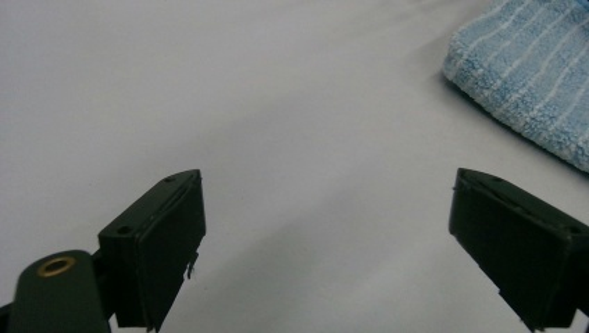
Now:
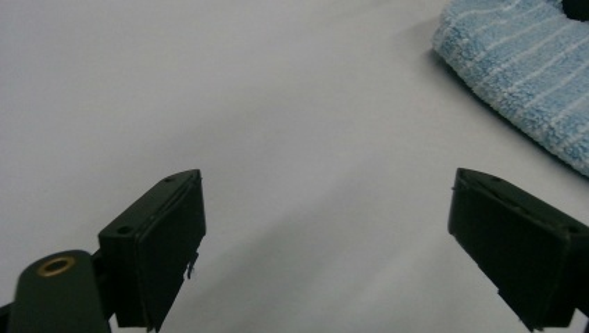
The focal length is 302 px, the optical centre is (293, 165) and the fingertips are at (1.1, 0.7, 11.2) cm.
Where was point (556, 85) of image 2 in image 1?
[572, 102]
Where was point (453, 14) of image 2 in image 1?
[464, 46]
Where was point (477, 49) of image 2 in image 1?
[492, 78]
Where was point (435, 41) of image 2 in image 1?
[448, 71]
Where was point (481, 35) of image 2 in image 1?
[494, 63]
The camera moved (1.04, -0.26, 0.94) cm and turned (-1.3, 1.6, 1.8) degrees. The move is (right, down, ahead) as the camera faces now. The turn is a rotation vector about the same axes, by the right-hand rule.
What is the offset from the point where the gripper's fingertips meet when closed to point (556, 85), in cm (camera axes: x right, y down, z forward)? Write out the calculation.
Match in image 1: (572, 102)
Lens distortion: small
With the camera's turn undone = (572, 102) rotated by (1.3, -1.6, -1.8) degrees = (556, 88)
Shift in y = 88 - 85 = 3 px, too small to triangulate
Estimated depth ≈ 17.9 cm
Right of the camera ≈ 15.8 cm
Down from the camera ≈ -4.8 cm
Offset = (right, down, depth) - fingertips = (15.8, -4.8, 17.9) - (1.1, 0.7, 11.2) = (14.7, -5.5, 6.7) cm
Between the fingers? no
